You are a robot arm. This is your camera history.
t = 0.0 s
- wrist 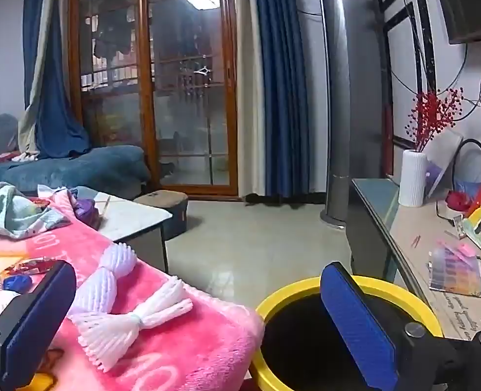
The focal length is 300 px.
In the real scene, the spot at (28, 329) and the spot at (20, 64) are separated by 3.60 m, point to point.
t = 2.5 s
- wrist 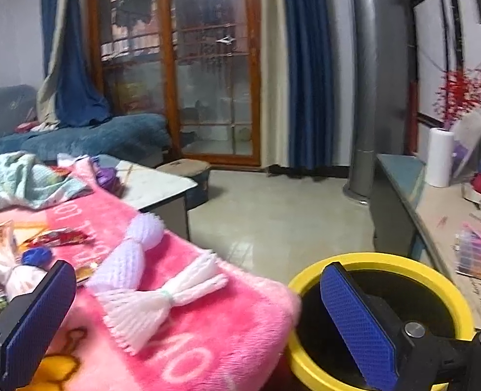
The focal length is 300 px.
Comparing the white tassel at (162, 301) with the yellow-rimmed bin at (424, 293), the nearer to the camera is the white tassel.
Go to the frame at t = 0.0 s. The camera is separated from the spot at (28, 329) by 0.07 m.
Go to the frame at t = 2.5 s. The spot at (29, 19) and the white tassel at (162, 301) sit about 3.66 m from each other.
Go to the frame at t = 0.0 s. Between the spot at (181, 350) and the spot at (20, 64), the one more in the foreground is the spot at (181, 350).
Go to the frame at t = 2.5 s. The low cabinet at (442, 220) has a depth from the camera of 0.70 m.
